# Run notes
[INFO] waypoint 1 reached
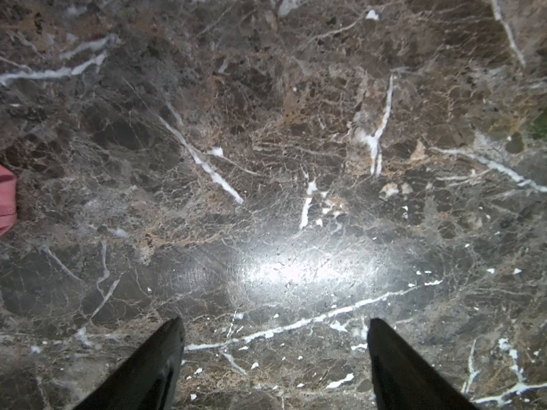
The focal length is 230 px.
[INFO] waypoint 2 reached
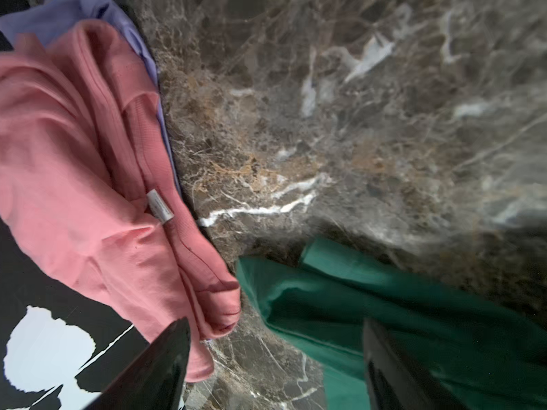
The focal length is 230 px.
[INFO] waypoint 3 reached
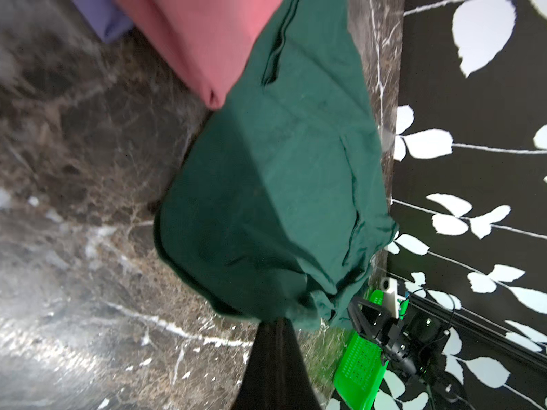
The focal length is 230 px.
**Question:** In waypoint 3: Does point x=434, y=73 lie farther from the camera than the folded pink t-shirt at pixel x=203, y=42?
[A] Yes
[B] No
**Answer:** A

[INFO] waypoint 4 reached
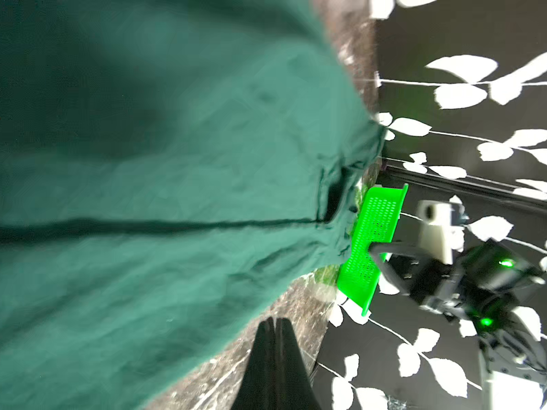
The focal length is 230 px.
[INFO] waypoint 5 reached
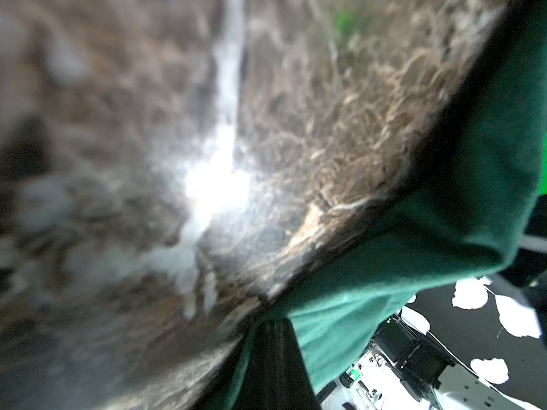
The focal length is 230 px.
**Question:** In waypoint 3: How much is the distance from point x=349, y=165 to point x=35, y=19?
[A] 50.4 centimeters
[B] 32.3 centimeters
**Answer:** B

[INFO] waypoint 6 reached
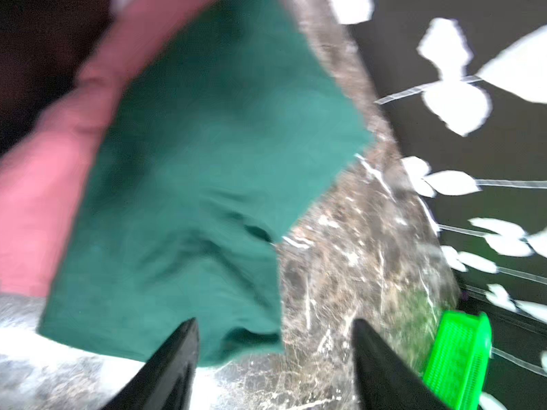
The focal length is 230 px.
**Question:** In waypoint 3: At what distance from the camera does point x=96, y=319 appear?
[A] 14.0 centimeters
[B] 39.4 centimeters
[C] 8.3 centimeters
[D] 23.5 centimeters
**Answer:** A

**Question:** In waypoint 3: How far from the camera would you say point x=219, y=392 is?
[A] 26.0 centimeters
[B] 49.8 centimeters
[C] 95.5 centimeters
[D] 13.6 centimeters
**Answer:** A

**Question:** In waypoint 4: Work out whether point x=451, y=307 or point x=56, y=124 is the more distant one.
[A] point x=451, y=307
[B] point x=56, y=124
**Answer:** A

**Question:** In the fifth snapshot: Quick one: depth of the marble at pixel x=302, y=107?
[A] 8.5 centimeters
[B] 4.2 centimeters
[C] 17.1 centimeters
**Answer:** B

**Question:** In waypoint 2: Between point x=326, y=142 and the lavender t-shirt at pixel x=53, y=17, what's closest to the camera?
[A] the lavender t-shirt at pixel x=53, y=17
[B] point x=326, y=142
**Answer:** B

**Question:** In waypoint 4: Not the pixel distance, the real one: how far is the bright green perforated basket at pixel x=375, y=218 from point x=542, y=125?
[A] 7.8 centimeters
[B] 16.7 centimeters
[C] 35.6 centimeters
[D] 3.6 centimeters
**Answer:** C

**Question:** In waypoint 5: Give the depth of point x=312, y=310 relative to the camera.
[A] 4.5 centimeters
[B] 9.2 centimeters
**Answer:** B

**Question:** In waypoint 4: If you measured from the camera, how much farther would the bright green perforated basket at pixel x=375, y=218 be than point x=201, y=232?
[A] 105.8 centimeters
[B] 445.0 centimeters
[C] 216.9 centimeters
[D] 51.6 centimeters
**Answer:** D

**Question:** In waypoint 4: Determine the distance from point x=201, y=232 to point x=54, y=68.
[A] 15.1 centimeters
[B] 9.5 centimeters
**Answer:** B

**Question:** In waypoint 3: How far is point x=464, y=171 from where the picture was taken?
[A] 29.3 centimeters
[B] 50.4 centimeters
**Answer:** B

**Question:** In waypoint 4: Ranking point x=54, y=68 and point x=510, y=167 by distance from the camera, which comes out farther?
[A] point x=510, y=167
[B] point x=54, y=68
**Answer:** A

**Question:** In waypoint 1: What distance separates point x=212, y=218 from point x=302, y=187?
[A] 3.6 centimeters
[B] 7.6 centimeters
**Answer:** B

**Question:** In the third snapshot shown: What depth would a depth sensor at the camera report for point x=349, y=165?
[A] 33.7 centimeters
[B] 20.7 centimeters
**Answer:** A

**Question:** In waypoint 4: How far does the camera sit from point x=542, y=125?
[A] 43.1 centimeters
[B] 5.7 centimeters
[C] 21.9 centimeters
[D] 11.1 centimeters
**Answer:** A

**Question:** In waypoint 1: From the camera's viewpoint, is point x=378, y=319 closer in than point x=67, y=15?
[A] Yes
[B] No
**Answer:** A

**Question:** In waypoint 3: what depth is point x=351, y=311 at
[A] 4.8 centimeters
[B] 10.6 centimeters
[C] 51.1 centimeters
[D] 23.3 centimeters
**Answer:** C

